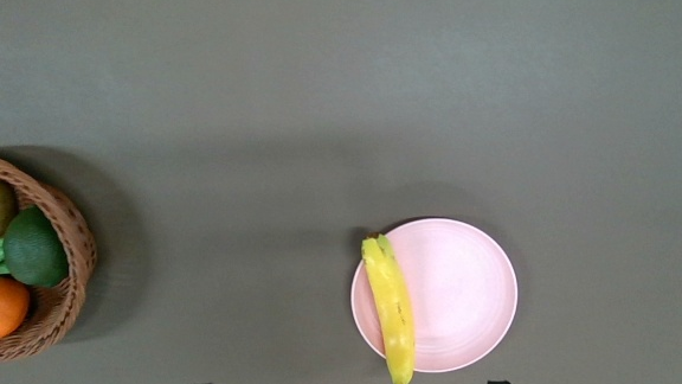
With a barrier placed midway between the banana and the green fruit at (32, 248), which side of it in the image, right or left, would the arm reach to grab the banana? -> right
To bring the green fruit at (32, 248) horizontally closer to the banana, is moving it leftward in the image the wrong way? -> yes
